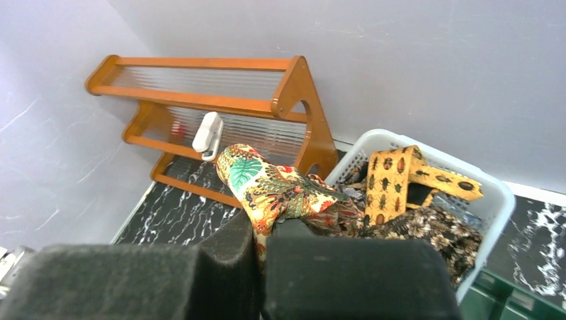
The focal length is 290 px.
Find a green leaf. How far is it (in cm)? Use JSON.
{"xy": [244, 169], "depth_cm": 11.3}
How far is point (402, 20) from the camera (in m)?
0.390
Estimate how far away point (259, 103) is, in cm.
41.9
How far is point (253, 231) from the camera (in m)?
0.093
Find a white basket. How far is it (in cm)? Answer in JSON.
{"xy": [492, 207], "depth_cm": 44.0}
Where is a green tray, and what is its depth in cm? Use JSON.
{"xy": [496, 300], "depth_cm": 45.0}
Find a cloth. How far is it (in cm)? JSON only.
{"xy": [400, 169], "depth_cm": 49.2}
